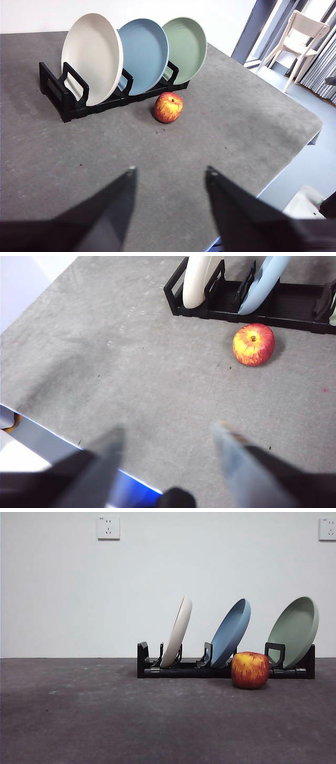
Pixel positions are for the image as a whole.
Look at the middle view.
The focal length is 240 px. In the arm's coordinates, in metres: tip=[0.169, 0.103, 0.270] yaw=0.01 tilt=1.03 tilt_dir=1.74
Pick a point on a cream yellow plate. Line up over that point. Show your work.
Cream yellow plate: pixel (199, 280)
Where the gripper would land: (216, 507)
Gap right in the image ≈ 0.016 m (as if seen from straight overhead; perspective puts the point's pixel left of the landing spot)
Gap up in the image ≈ 0.365 m
Image right, in the arm's axes = (cos(yaw), sin(yaw)) = (cos(0.01), sin(0.01)) = (1.000, 0.010)
Image up, in the arm's axes = (-sin(yaw), cos(yaw)) = (-0.010, 1.000)
Move = gap right × image right + gap up × image up = 0.016 × (1.000, 0.010) + 0.365 × (-0.010, 1.000) = (0.012, 0.365) m
Target = tip + move = (0.169, 0.103) + (0.012, 0.365) = (0.181, 0.468) m
Distance to move = √(0.012² + 0.365²) = 0.365 m
Lined up before the move (within 0.02 m)? 0.365 ≥ 0.02, so no
